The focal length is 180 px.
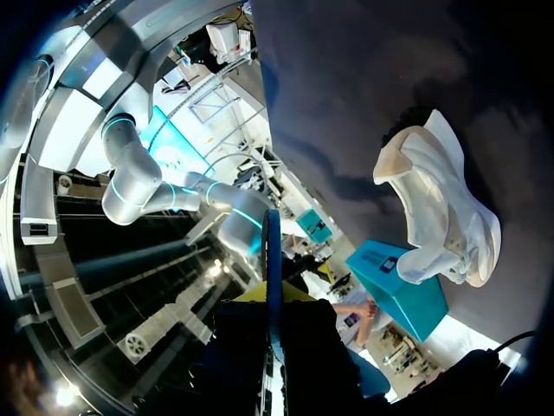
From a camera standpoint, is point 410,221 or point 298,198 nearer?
point 410,221

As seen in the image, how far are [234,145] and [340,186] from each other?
14.797 feet

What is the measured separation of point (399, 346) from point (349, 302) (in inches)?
279.04

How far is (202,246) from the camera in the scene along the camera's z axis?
7246 millimetres

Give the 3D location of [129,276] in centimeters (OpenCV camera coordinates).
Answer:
(-373.0, 164.6, 333.9)

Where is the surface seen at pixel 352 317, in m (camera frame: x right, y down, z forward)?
(0.510, 0.699, 0.993)

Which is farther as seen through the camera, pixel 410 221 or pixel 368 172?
pixel 368 172

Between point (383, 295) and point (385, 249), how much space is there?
0.333 m

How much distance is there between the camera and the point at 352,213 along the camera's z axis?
2.122 feet

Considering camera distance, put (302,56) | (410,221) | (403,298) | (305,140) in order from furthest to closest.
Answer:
(305,140) → (403,298) → (302,56) → (410,221)

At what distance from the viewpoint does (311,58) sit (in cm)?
23.2

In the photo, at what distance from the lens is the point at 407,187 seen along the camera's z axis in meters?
0.195

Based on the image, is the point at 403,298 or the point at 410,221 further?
the point at 403,298

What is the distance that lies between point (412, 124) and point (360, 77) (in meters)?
0.100

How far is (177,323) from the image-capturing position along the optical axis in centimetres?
387.3

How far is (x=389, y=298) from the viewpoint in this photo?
639 mm

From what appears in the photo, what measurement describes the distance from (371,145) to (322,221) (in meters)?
1.301

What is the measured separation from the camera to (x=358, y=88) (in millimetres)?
215

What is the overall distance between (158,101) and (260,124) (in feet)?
6.039

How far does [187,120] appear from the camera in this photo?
8.990ft

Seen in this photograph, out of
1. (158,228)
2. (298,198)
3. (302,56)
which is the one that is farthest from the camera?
(158,228)

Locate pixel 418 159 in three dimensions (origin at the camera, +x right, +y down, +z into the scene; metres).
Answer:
(0.139, -0.052, 0.133)

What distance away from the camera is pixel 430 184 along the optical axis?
18.6 cm
